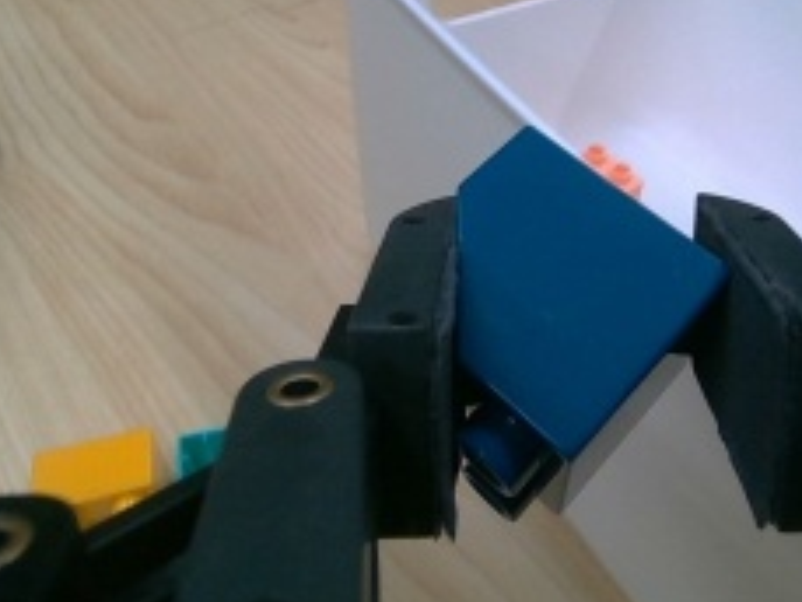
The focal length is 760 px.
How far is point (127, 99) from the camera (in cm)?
37.8
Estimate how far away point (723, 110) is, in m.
0.346
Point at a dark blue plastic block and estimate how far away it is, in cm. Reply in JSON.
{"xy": [586, 288], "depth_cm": 8.9}
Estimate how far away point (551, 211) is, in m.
0.095
